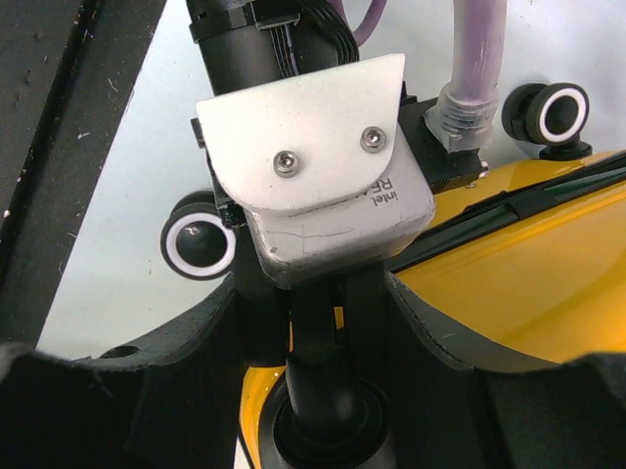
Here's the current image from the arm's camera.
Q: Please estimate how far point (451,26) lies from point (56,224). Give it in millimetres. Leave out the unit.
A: 352
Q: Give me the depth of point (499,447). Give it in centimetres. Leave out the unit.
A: 2.7
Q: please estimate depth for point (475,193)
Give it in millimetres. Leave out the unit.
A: 298
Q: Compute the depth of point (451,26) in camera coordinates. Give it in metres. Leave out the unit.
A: 0.319
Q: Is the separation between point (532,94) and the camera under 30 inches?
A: yes
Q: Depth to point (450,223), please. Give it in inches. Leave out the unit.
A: 9.8
